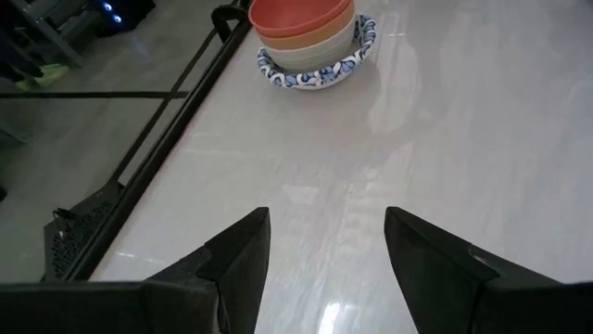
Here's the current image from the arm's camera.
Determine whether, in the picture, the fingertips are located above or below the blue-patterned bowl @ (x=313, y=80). The fingertips appear below the blue-patterned bowl @ (x=313, y=80) in the picture.
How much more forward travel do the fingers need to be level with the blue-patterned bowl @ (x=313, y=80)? Roughly 0.383 metres ahead of the tips.
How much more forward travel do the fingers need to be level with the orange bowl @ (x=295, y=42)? Roughly 0.370 metres ahead of the tips.
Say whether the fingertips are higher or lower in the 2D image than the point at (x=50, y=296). In the 2D image, the fingertips appear higher than the point at (x=50, y=296).
